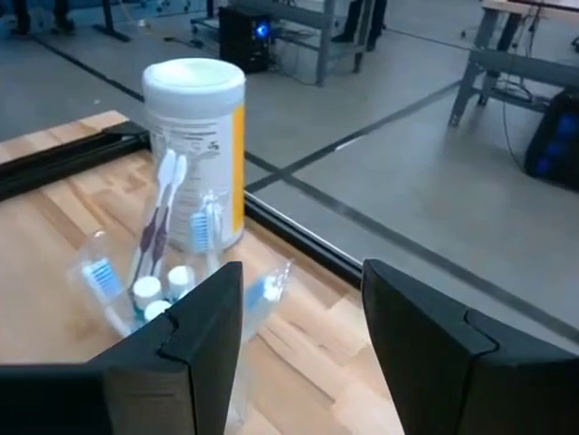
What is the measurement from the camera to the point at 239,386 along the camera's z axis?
0.365 metres

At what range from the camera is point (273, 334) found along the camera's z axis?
1.352 ft

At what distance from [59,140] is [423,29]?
4817mm

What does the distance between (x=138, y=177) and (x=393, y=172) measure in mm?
1976

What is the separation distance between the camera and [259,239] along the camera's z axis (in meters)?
0.528

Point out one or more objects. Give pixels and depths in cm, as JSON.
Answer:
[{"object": "station", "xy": [305, 301], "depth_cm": 45.1}]

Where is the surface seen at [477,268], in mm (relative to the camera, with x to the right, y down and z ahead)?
(837, 229, 1784)

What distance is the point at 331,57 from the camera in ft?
11.353

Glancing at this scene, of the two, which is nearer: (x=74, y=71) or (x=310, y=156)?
(x=310, y=156)

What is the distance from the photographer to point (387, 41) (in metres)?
4.507

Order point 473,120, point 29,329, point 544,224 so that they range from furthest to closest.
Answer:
point 473,120, point 544,224, point 29,329

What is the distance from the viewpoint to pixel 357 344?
41.0cm

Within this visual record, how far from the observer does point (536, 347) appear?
6.5cm

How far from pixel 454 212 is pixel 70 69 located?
3.315 meters

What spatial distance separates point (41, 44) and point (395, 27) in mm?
3939

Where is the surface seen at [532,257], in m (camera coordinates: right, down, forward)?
(1.132, 0.188, 1.866)

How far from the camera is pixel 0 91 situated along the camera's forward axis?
289.1cm

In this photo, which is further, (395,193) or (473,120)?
(473,120)
